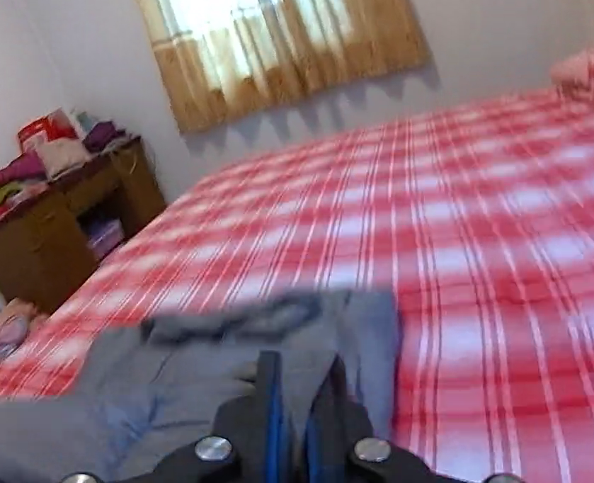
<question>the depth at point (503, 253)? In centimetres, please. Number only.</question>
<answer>52.9</answer>
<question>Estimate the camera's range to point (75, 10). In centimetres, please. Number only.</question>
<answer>224.5</answer>
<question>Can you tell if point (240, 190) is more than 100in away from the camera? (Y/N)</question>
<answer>N</answer>
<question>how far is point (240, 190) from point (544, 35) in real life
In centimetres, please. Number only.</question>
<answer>173.8</answer>
